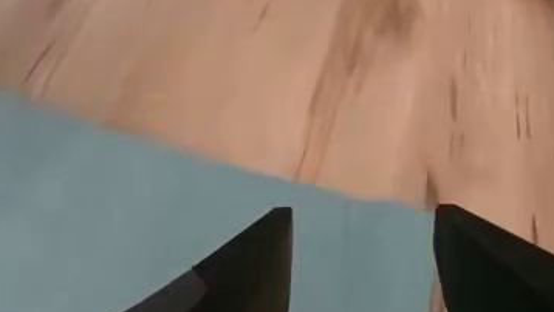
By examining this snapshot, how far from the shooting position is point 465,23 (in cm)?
25.5

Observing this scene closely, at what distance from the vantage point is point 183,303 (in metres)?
0.066

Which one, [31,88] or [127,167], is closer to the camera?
[127,167]

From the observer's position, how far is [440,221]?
0.334ft

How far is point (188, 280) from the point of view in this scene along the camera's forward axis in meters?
0.073

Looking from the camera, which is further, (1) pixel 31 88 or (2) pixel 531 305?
(1) pixel 31 88

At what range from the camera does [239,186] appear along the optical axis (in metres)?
0.209

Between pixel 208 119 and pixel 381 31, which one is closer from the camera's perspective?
pixel 208 119

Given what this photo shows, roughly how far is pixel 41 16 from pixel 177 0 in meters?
0.069

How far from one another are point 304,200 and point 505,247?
0.417 ft

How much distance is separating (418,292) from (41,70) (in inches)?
7.79

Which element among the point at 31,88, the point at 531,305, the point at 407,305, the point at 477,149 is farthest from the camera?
the point at 31,88

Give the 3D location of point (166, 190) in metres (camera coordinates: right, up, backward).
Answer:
(-0.044, -0.014, -0.209)

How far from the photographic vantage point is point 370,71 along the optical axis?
239mm

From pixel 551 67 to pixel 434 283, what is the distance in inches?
5.21

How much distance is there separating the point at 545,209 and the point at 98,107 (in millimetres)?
199

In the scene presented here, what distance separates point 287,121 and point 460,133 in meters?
0.078

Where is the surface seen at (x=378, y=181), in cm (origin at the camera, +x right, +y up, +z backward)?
(4.3, -1.1, -20.7)

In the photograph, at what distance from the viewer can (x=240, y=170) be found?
8.37 inches

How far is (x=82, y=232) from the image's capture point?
201mm

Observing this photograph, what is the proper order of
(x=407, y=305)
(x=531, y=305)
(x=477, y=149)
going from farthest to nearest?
(x=477, y=149), (x=407, y=305), (x=531, y=305)

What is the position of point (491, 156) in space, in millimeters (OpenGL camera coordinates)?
(94, 0, -212)

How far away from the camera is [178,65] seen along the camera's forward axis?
0.803 ft
